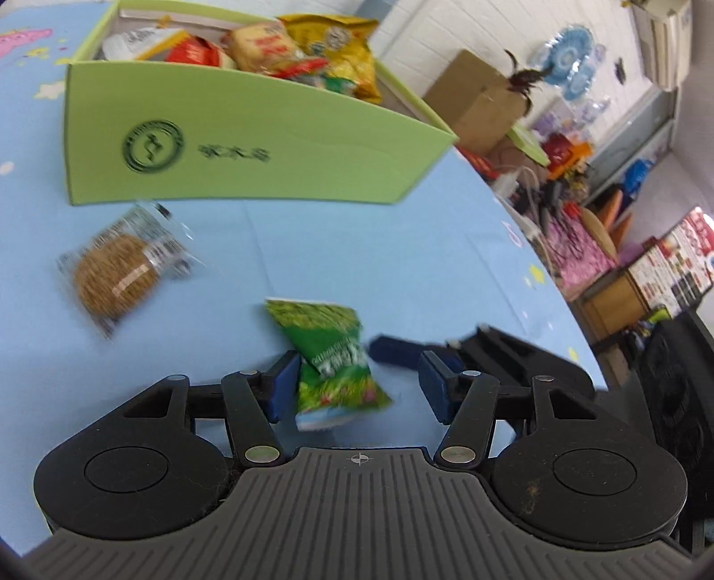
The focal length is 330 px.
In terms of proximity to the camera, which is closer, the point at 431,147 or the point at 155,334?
the point at 155,334

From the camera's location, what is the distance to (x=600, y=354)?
2.083 meters

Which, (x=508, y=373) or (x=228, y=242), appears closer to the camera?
(x=508, y=373)

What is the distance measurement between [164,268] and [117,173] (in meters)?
0.069

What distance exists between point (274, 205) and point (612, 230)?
3474 millimetres

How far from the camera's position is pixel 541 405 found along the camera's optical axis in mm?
75

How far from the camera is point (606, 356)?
205.6cm

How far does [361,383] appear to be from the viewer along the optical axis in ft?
0.505

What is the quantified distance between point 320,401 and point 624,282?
9.070 feet

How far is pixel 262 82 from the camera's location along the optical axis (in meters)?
0.144

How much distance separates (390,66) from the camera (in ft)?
2.411

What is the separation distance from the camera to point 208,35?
21.1 cm

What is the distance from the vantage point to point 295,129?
183mm

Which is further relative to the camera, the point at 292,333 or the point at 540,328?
the point at 540,328

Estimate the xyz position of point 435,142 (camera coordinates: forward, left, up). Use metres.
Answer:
(0.254, -0.060, 0.114)

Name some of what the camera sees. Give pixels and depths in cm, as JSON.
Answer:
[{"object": "green box", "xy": [249, 147], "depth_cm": 17.9}, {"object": "blue tablecloth", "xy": [445, 268], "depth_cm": 30.8}, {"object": "green snack packet", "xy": [332, 361], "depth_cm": 15.3}]

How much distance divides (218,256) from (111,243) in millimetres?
68

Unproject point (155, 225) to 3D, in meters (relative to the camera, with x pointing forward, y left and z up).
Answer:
(0.137, 0.101, 0.026)
